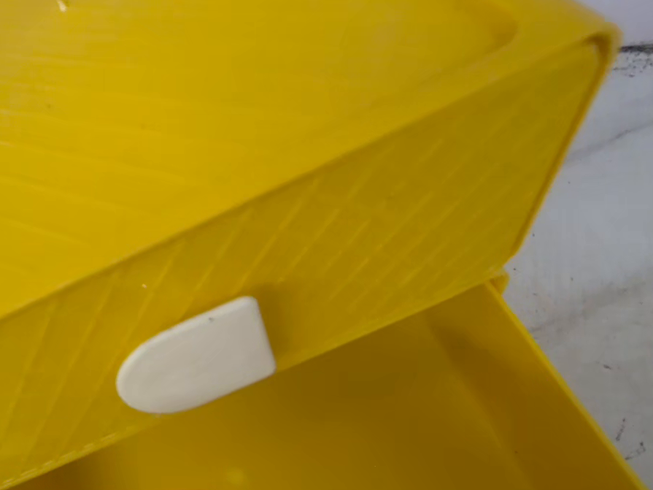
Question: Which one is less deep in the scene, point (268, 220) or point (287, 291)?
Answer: Pretty sure it's point (268, 220).

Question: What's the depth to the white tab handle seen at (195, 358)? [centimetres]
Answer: The depth is 10.9cm.

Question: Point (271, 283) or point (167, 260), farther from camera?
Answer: Point (271, 283), I'd say.

